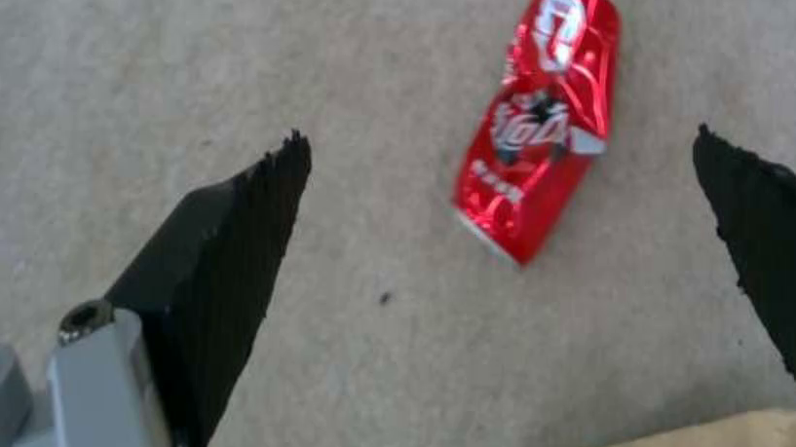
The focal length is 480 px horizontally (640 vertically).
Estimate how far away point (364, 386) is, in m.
0.29
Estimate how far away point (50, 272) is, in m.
0.35
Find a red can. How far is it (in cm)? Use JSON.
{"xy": [543, 130], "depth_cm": 27.2}
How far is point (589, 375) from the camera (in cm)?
27.4
